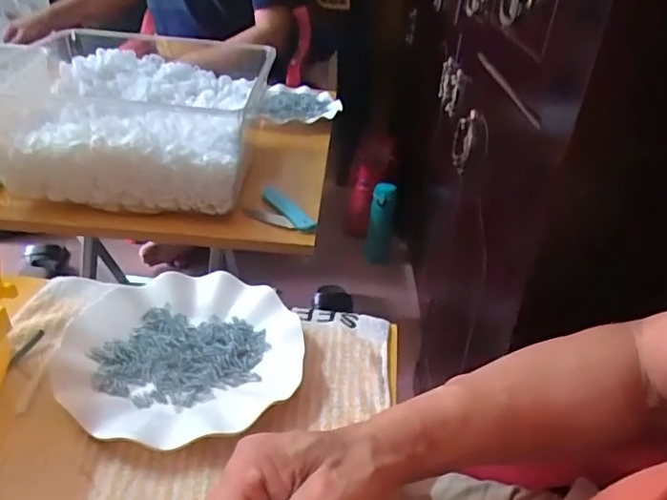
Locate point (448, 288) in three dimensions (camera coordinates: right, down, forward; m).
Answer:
(0.253, 0.085, 1.204)

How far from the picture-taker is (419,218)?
4.529 ft

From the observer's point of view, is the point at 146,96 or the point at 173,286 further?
the point at 146,96

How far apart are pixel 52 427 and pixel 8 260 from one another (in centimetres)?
103.3

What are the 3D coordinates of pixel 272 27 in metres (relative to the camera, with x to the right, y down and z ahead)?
(-0.147, -0.537, 1.325)

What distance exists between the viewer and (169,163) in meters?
0.594

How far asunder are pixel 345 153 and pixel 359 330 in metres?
1.266

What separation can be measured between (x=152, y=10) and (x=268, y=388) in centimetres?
122.1

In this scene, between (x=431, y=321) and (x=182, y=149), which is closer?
(x=182, y=149)

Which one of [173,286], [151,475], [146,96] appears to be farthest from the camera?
[146,96]

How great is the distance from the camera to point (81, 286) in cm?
51.9

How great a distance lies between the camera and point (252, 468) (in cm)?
27.6

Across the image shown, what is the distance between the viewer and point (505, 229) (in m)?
0.595

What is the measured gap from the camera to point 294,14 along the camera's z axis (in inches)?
53.33

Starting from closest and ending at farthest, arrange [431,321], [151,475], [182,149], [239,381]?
1. [151,475]
2. [239,381]
3. [182,149]
4. [431,321]

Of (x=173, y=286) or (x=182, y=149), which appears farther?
(x=182, y=149)

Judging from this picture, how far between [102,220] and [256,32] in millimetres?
833

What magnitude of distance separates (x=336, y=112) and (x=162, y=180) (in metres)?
0.444

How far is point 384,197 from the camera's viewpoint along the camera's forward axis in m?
1.410

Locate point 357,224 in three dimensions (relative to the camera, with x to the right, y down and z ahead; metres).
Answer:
(0.083, -0.088, 1.920)

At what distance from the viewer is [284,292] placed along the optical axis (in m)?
1.492

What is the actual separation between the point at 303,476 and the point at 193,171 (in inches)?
16.00

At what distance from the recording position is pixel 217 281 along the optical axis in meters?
0.507
